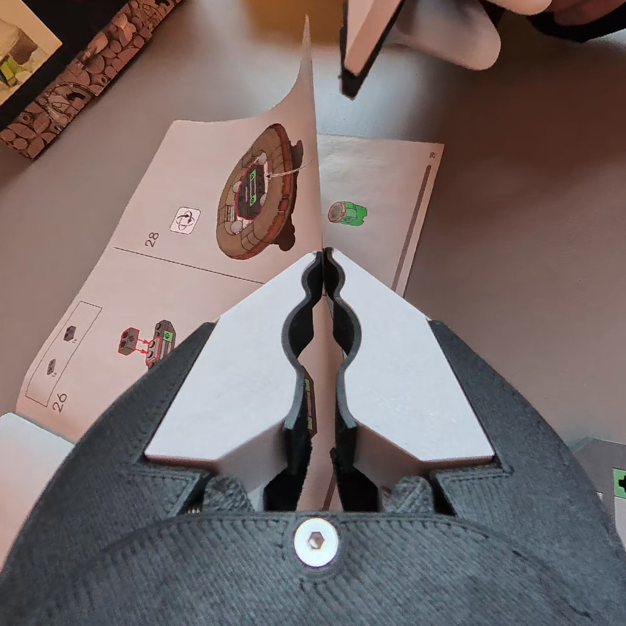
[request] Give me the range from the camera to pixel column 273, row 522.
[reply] Approx. 5 centimeters
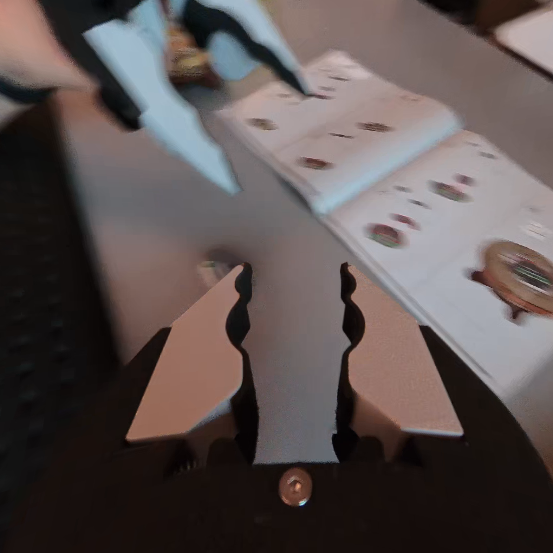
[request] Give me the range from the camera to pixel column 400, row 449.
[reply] Approx. 6 centimeters
